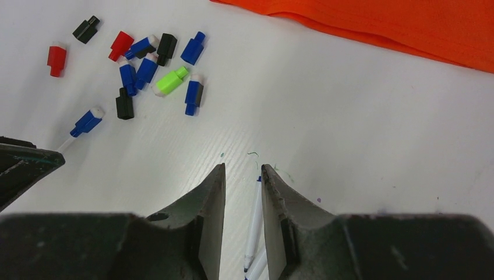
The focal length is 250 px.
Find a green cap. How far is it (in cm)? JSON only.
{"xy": [170, 81], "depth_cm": 25.8}
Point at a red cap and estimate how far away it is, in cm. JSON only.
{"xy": [122, 43], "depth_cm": 27.8}
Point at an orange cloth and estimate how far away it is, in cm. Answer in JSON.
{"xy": [440, 30], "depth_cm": 21.0}
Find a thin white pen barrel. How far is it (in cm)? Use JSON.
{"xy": [260, 263], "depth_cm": 22.2}
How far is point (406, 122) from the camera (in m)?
0.216
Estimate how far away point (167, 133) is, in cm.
26.3
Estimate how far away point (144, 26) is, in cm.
28.7
